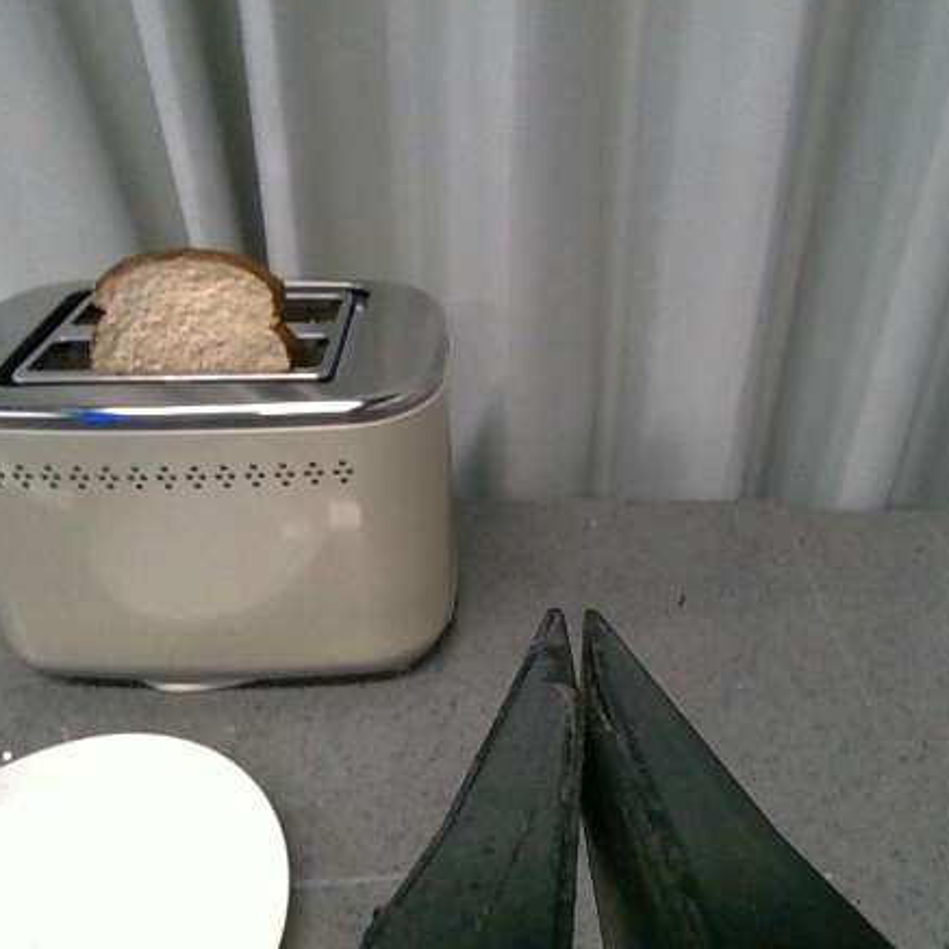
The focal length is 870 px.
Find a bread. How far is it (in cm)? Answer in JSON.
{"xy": [185, 309], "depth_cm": 41.4}
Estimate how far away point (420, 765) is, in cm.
42.9
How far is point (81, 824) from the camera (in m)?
0.398
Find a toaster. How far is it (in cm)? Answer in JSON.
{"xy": [185, 530], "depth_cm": 40.6}
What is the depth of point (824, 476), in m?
0.638
